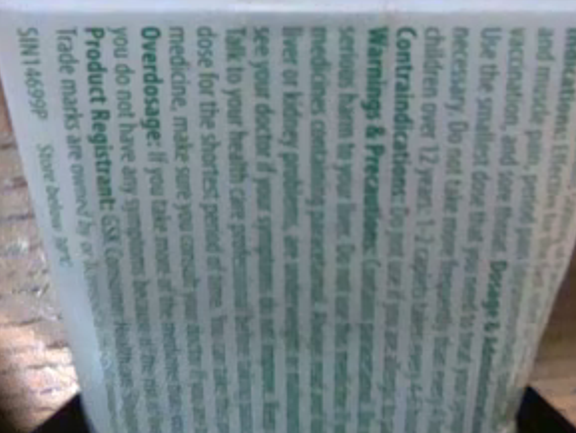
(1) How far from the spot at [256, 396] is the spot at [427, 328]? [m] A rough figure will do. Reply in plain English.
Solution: The spot at [256, 396] lies at a distance from the spot at [427, 328] of about 0.02 m.
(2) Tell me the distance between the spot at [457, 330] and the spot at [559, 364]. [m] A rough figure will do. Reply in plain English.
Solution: The actual distance between the spot at [457, 330] and the spot at [559, 364] is close to 0.04 m.
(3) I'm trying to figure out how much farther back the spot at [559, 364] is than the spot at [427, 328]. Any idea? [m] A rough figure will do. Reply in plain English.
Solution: The spot at [559, 364] is more remote from the camera than the spot at [427, 328] by 0.03 m.
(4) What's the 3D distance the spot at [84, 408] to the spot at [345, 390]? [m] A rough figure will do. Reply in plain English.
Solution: Between the spot at [84, 408] and the spot at [345, 390], the distance is 0.03 m.
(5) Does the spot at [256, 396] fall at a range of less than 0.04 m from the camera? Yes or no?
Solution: no
